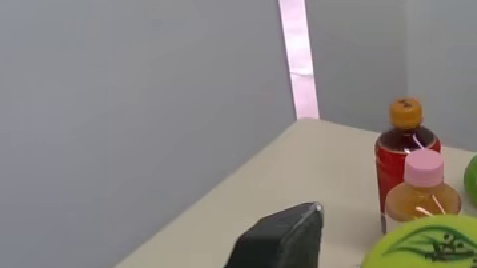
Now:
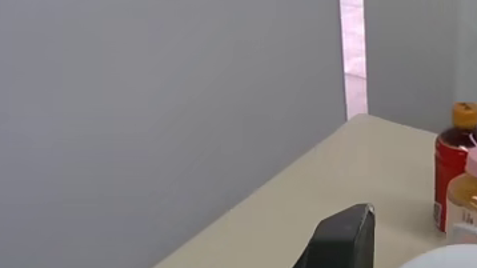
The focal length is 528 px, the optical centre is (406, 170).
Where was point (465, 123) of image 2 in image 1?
[406, 123]
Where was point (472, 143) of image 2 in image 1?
[416, 145]
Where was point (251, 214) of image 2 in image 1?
[177, 238]
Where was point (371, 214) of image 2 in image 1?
on the gripper
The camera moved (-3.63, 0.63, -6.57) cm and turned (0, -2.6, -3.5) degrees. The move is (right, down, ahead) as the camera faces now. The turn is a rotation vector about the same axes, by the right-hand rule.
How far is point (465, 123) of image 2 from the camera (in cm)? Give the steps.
Match in image 1: (406, 123)
Lens distortion: small
With the camera's turn undone = (406, 123) rotated by (0, 2.6, 3.5) degrees = (433, 124)
Parallax in x = 433 - 465 = -32 px
Pixels from centre = 433 - 406 = 27 px
Depth = (focal length · move right - pixels from centre · move ahead) / parallax = (528 · (-3.63) - 27 · (-6.57)) / (-32) = (-1916.64 - (-177.39)) / (-32) = -1739.25 / (-32) = 54.4 cm
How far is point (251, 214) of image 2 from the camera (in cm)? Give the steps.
Match in image 1: (177, 238)
Lens distortion: small
With the camera's turn undone = (177, 238) rotated by (0, 2.6, 3.5) degrees = (201, 224)
Parallax in x = 201 - 251 = -50 px
Pixels from centre = 201 - 406 = -205 px
Depth = (focal length · move right - pixels from centre · move ahead) / parallax = (528 · (-3.63) - (-205) · (-6.57)) / (-50) = (-1916.64 - 1346.85) / (-50) = -3263.49 / (-50) = 65.3 cm
